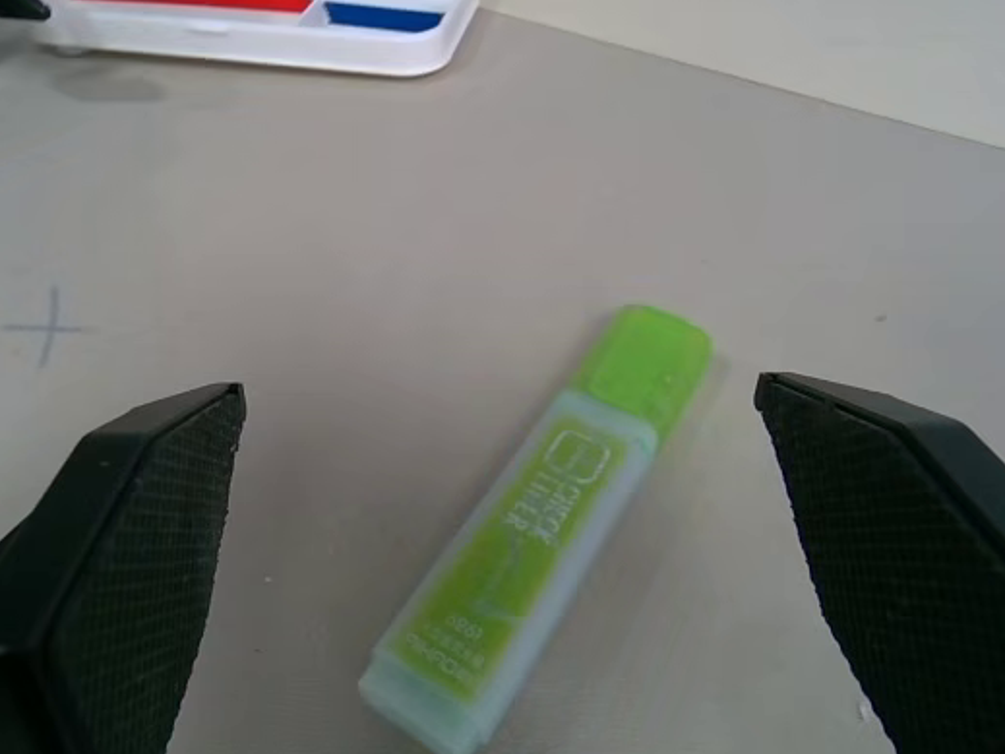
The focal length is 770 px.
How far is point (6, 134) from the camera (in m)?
0.297
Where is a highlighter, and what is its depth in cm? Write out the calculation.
Position in the image: (541, 522)
Opposite edges: (490, 490), (595, 559)
Span in the image = √((595 − 490)² + (559 − 490)²) = 126 px
Physical span ≈ 2.5 cm
Distance from the camera = focal length × physical span ÷ span in the image = 770 × 2.5 ÷ 126 = 15.3 cm
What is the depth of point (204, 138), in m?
0.288
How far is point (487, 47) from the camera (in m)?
0.332
